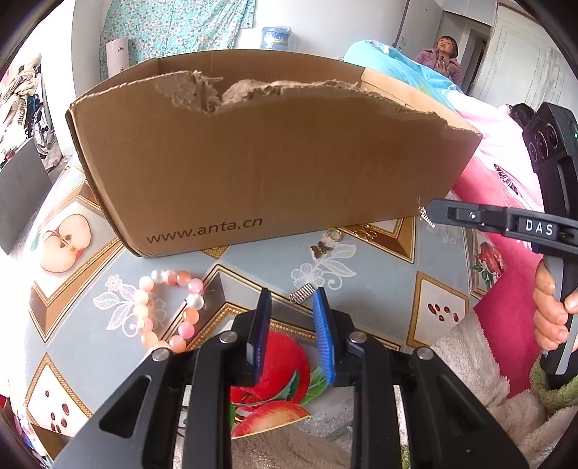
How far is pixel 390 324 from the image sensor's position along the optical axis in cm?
13.1

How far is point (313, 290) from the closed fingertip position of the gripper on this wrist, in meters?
0.02

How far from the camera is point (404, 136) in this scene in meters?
0.11

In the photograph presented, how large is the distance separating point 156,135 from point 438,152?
18.1 cm

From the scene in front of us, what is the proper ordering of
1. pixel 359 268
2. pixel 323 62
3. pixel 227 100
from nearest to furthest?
pixel 227 100
pixel 359 268
pixel 323 62

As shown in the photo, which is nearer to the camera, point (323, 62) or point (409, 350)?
point (409, 350)

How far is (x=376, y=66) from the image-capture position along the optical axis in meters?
0.38

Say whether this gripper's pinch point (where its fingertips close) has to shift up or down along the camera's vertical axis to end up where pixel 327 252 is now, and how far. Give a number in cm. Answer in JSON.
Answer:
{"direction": "up", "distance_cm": 2.8}

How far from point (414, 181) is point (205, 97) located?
159 mm

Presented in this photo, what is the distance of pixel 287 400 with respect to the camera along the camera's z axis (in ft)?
0.32

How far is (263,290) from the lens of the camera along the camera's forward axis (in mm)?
113

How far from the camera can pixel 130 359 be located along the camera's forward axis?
9.1 cm

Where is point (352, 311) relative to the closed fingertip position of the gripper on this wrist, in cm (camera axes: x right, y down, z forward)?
(4.1, 0.9, 0.3)

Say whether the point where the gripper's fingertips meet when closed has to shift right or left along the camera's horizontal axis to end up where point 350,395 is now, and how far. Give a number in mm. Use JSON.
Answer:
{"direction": "right", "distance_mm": 35}

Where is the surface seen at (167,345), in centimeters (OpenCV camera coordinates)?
(-6.7, 5.6, 9.9)

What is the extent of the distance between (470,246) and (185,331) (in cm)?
28.9

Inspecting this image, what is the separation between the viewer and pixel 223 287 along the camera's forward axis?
0.434 feet

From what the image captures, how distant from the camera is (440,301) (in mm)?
147

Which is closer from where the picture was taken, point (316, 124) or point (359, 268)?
point (316, 124)

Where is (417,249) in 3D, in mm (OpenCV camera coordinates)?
(117, 5, 179)

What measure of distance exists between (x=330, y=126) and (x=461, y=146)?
0.434 feet

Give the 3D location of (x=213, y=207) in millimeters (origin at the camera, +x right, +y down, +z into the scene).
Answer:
(-42, -20, 118)

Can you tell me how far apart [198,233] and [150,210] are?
0.04m

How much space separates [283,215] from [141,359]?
5.02 inches

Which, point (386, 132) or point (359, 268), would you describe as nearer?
point (386, 132)

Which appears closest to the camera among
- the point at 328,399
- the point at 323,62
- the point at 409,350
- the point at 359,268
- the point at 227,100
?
the point at 227,100

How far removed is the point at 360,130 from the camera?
10.2cm
